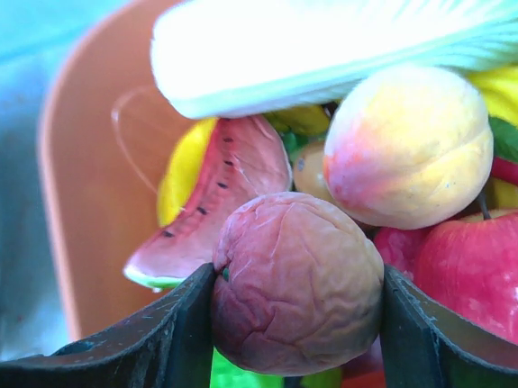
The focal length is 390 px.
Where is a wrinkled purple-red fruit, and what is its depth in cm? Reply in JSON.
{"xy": [295, 281], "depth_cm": 11.0}
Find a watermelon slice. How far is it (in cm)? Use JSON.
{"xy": [218, 194], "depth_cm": 24.1}
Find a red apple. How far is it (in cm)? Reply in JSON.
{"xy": [515, 270], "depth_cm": 14.7}
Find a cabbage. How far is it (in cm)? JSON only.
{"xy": [362, 40], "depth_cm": 19.0}
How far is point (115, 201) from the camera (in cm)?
25.5
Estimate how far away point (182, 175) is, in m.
0.276
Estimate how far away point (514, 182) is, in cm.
18.7
